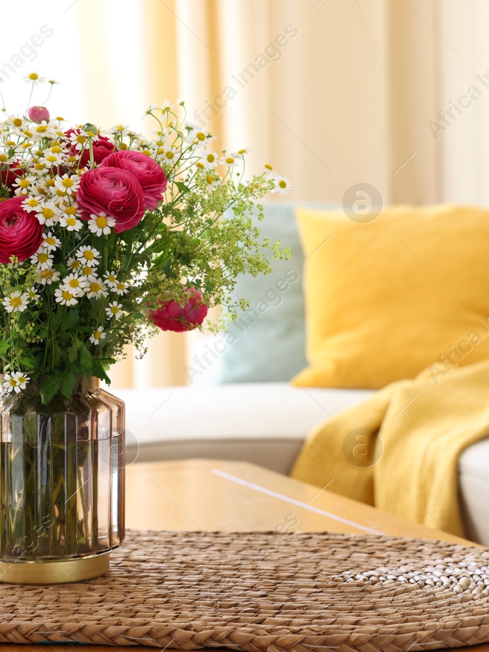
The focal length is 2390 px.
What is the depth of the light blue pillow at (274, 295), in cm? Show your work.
Edges: (265, 203), (263, 381)
Actual size ≈ 29.4 cm
Size in the image = √((265 − 263)² + (381 − 203)²) = 178 px
Distance = focal length × actual size / size in the image = 2390 × 29.4 / 178 = 394.8 cm
